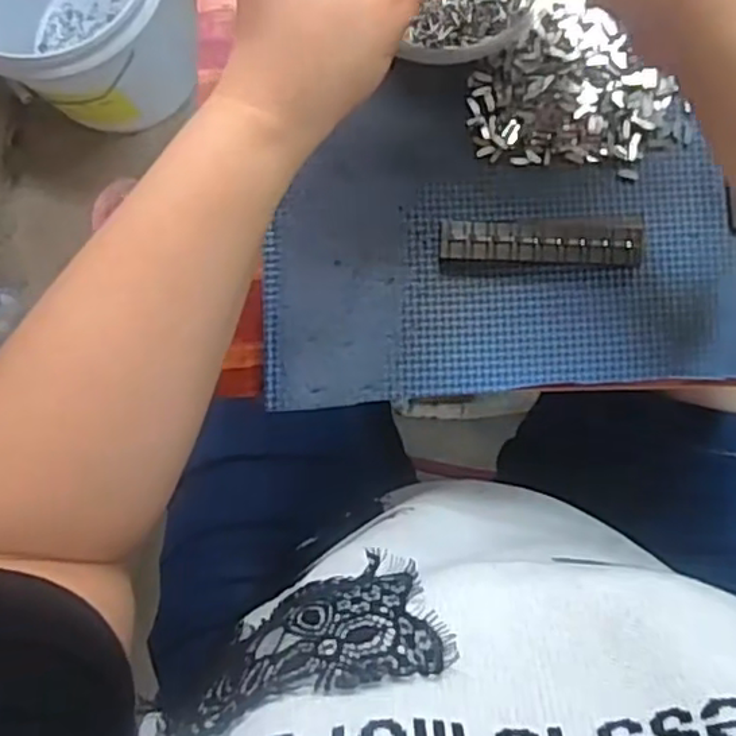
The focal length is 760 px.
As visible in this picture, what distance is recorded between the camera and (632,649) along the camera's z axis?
0.245 m

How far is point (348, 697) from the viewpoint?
23.1 centimetres

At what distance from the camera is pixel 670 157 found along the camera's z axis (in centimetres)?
39.0

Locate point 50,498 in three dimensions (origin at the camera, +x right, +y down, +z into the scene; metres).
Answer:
(-0.116, 0.048, 0.279)

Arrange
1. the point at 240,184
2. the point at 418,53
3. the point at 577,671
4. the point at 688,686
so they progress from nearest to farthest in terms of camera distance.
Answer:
the point at 688,686 → the point at 577,671 → the point at 240,184 → the point at 418,53

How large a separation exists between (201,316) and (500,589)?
0.156 m

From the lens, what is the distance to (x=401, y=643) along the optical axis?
0.251 metres

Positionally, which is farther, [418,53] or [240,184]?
[418,53]

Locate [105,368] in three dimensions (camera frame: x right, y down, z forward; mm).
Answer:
(-96, 0, 279)

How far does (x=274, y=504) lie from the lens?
1.877ft

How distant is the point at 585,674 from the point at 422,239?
0.726ft

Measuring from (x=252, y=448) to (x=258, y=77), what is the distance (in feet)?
1.075

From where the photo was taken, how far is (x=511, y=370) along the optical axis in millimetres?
393

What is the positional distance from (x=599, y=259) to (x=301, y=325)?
0.500 ft

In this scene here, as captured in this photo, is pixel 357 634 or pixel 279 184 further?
pixel 279 184

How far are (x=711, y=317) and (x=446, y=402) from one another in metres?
0.795

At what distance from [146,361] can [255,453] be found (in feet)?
0.934

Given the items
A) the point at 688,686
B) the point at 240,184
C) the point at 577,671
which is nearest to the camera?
the point at 688,686

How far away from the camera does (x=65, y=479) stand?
28.0 cm

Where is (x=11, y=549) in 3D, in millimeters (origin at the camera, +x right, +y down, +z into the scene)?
(-130, 66, 279)

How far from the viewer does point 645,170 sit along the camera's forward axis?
1.282 feet

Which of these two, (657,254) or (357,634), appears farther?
(657,254)

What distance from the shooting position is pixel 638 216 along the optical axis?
0.390 m
